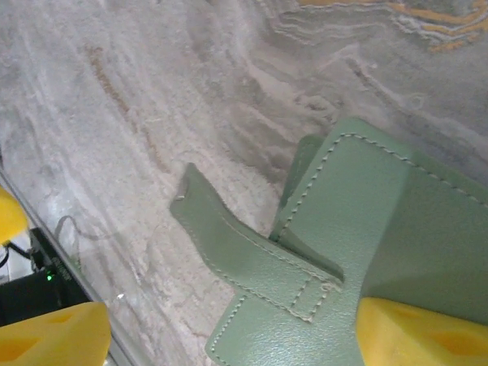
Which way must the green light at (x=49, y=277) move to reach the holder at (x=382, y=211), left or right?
right
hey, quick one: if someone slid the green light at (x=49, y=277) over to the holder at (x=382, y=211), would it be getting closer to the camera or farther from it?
closer
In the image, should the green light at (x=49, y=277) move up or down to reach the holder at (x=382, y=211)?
up
